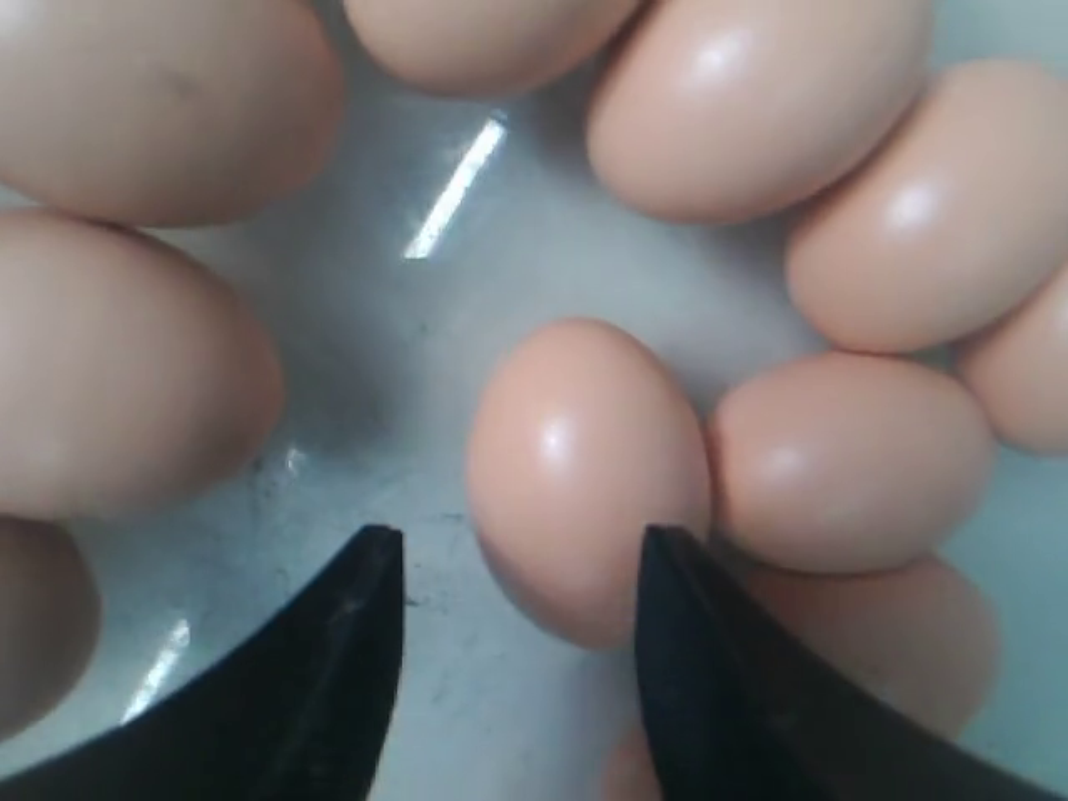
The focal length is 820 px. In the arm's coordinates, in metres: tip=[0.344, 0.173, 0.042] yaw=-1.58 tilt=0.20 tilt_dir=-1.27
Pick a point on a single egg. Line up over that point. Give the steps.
Single egg: pixel (586, 474)
Where the gripper would land: (518, 559)
Offset right in the image ≈ 0.011 m
Offset up in the image ≈ 0.013 m
Image right, in the arm's axes = (cos(yaw), sin(yaw)) = (cos(-1.58), sin(-1.58)) = (-0.009, -1.000)
Image up, in the arm's axes = (-sin(yaw), cos(yaw)) = (1.000, -0.009)
Move = offset right × image right + offset up × image up = 0.011 × (-0.009, -1.000) + 0.013 × (1.000, -0.009) = (0.013, -0.011) m
Goal = tip + move = (0.344, 0.173) + (0.013, -0.011) = (0.357, 0.162) m
Length of the move = √(0.013² + (-0.011)²) = 0.017 m
Lined up to begin with (within 0.02 m)? 0.017 < 0.02, so yes
